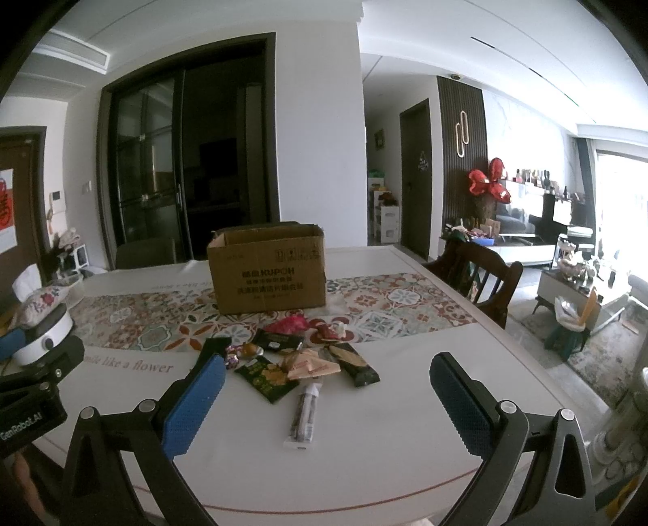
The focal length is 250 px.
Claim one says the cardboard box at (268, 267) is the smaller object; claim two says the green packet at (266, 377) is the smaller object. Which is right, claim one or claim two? claim two
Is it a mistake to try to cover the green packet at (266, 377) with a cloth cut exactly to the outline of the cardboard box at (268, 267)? no
